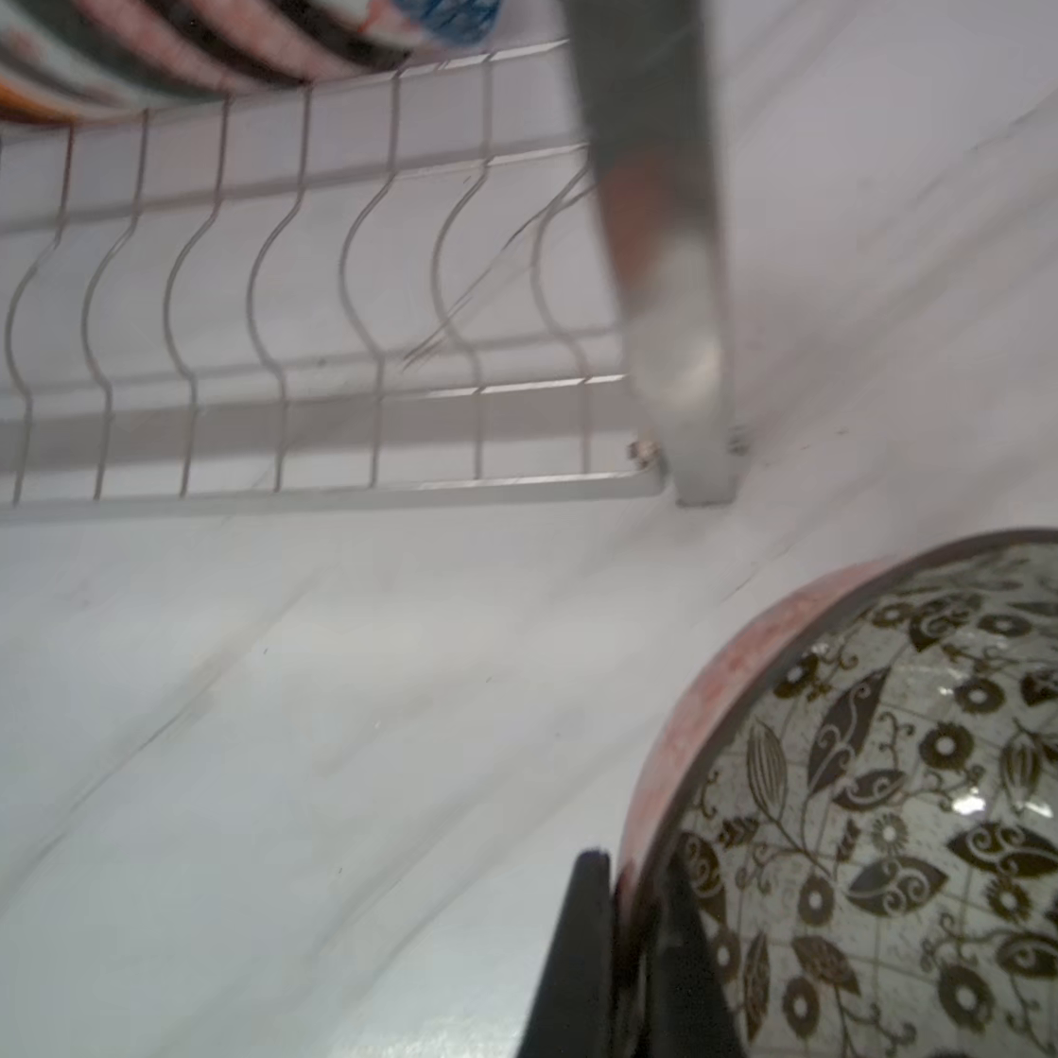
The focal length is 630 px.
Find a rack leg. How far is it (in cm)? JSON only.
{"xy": [635, 27], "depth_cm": 7.9}
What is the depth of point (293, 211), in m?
0.286
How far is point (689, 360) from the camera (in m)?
0.128
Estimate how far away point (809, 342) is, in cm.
24.1
